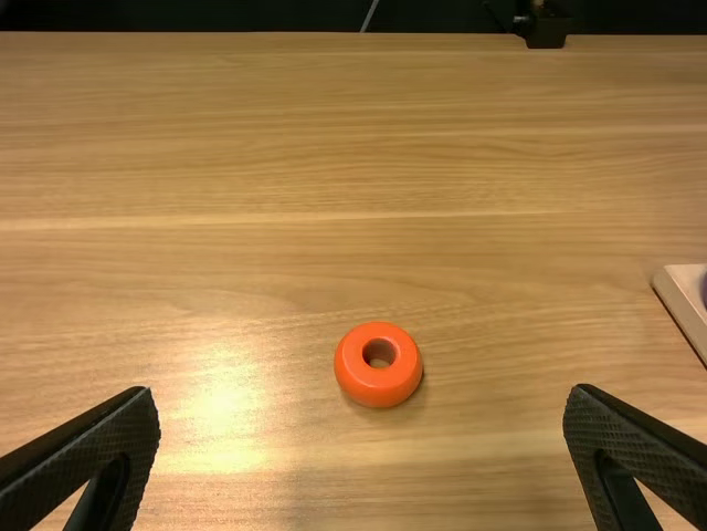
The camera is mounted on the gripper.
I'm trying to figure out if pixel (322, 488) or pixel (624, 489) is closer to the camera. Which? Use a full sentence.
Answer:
When pixel (322, 488) and pixel (624, 489) are compared by distance to the camera, the closer is pixel (624, 489).
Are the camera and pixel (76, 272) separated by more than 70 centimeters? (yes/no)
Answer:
no
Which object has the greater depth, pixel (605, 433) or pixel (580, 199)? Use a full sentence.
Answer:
Given pixel (605, 433) and pixel (580, 199), the farther one from the lens is pixel (580, 199).
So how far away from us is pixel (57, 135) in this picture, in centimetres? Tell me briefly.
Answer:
The z-distance from the camera to pixel (57, 135) is 36.6 centimeters.
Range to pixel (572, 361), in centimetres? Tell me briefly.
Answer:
Pixel (572, 361) has a depth from the camera of 23.0 centimeters.
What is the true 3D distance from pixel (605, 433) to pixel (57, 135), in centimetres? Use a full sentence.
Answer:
A straight line from pixel (605, 433) to pixel (57, 135) would be 44.1 centimeters long.
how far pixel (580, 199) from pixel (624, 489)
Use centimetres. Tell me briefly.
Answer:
The distance separating pixel (580, 199) and pixel (624, 489) is roughly 30.2 centimeters.
